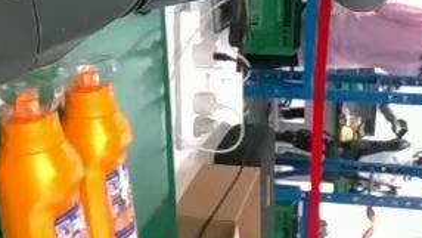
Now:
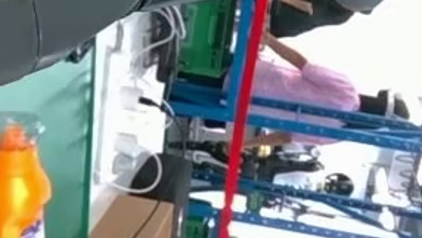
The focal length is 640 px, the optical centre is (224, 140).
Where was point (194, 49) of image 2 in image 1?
[263, 30]
